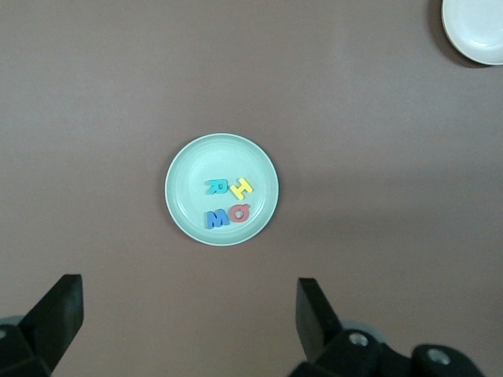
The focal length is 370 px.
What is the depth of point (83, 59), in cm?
64.5
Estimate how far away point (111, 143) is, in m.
0.654
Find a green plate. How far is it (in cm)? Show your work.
Pixel: (201, 159)
Edge pixels: (164, 189), (279, 189)
Size in pixels = 279 - 164 = 115 px
Actual size ≈ 20.2 cm
Depth = focal length · actual size / size in pixels = 370 · 20.2 / 115 = 65.0 cm
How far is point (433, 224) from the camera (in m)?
0.683
